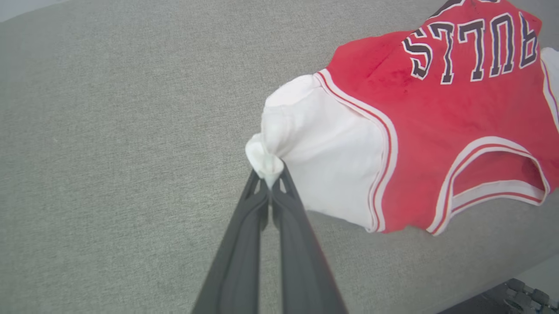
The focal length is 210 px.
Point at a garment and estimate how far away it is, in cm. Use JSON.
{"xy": [451, 83], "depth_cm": 21.4}
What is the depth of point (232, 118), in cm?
21.7
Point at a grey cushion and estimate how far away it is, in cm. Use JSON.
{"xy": [138, 79], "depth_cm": 23.2}
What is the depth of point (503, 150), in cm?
20.8
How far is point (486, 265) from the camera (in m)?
0.201
